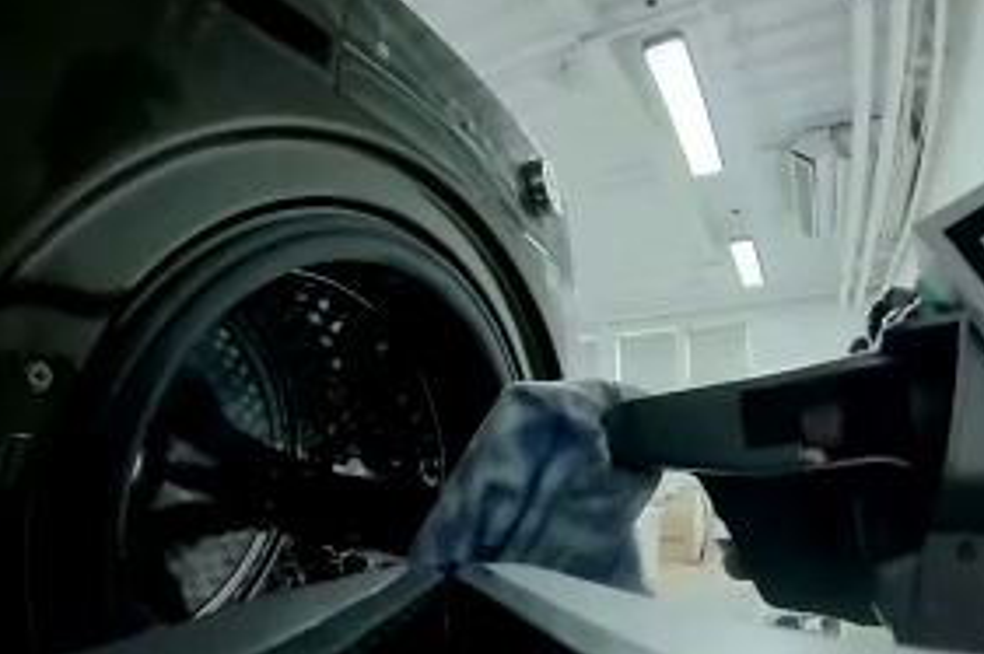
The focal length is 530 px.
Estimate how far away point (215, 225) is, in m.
0.231
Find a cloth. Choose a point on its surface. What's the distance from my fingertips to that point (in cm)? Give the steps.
Where the fingertips would meet: at (470, 557), depth: about 11.0 cm
Cloth: at (541, 480), depth: about 19.6 cm
Forward = object depth - fingertip depth = 19.6 - 11.0 = 8.6 cm
Right of the fingertips: about 3.3 cm
Down from the fingertips: about 1.1 cm
Total distance = sqrt(forward^2 + right^2 + down^2) = sqrt(8.6^2 + 3.3^2 + 1.1^2) = 9.3 cm
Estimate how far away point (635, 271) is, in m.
4.959
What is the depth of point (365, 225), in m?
0.309
